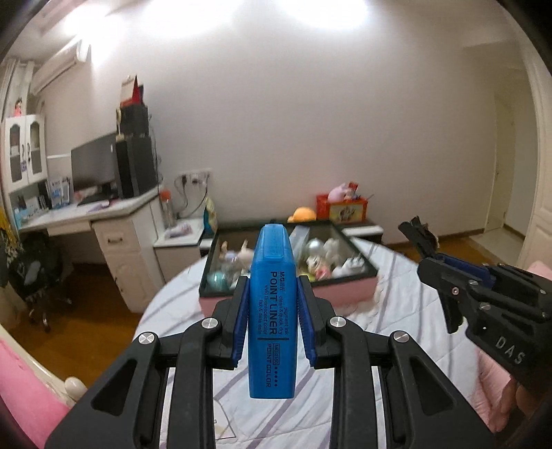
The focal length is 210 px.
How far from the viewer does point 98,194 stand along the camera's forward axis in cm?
118.3

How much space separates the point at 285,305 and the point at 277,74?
1.507m

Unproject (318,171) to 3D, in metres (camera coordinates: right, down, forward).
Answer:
(0.342, -0.397, 1.444)

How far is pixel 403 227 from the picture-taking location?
133 millimetres

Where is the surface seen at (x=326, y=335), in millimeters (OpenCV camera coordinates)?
(22, 43, 74)

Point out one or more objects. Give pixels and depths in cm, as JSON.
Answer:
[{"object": "blue highlighter", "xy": [273, 310], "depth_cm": 9.9}, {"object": "white desk", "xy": [104, 221], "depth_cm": 87.8}, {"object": "striped bedspread", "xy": [396, 310], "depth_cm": 27.5}]

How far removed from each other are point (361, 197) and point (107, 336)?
1.995 meters

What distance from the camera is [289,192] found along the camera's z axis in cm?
148.2

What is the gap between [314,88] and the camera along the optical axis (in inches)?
48.10

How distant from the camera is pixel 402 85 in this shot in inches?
48.01

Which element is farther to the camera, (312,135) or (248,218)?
(248,218)

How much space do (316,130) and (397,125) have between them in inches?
28.55

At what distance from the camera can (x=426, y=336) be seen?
0.213 meters

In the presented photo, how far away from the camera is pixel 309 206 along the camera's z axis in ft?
5.030

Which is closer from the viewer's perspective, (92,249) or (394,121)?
(394,121)

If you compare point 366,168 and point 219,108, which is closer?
point 219,108

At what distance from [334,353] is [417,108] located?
6.750 ft

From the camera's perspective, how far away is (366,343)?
6.3 cm
